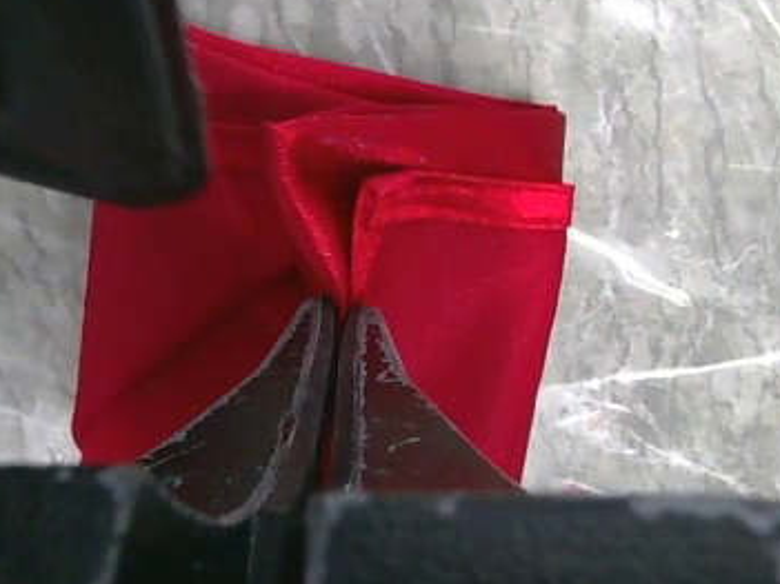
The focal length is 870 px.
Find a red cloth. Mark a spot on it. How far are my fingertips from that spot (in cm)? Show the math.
Where the fingertips would meet: pixel (346, 326), depth ≈ 14.9 cm
Red cloth: pixel (401, 196), depth ≈ 15.8 cm
Forward = object depth - fingertip depth = 15.8 - 14.9 = 0.9 cm
Right of the fingertips ≈ 0.9 cm
Down from the fingertips ≈ -2.2 cm
Straight-line distance = √(forward² + right² + down²) = √(0.9² + 0.9² + (-2.2)²) = 2.5 cm
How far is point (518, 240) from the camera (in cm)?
17.6
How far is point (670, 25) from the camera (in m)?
0.195
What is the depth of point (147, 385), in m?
0.166
